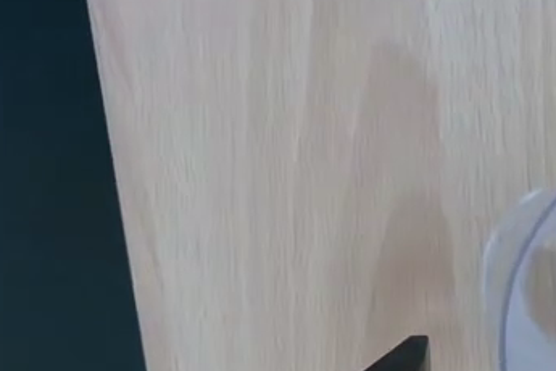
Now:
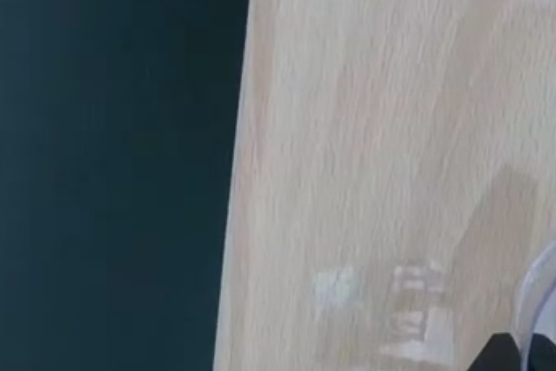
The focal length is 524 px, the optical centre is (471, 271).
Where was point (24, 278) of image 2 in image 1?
out of view
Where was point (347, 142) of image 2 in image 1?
out of view
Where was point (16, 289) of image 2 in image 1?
out of view
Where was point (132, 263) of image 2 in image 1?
out of view
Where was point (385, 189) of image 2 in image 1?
out of view
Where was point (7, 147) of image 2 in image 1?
out of view
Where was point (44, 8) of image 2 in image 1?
out of view
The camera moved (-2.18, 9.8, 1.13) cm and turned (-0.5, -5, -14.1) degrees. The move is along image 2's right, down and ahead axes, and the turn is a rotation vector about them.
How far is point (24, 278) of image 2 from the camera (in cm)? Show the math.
Match in image 1: out of view, so can't triangulate
Estimated depth: about 22.6 cm
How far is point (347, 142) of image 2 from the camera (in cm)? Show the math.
Match in image 1: out of view, so can't triangulate
Estimated depth: about 17.3 cm
